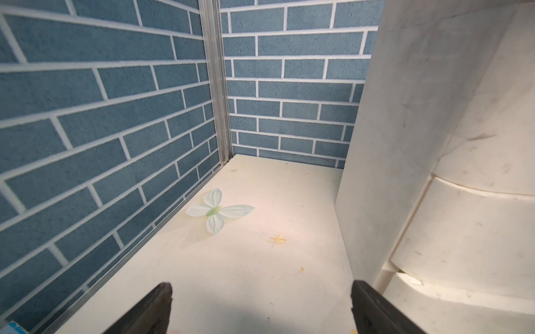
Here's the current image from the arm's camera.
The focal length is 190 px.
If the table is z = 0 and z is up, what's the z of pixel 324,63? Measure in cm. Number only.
21.2
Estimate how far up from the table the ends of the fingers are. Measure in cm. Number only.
12.6
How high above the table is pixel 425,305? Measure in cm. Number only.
6.7
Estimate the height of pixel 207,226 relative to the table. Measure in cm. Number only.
0.0
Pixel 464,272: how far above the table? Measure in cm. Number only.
9.9
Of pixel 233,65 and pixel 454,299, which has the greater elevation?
pixel 233,65
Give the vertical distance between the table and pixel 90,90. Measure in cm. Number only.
19.8
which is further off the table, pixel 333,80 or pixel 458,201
pixel 333,80
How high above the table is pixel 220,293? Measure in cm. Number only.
0.0
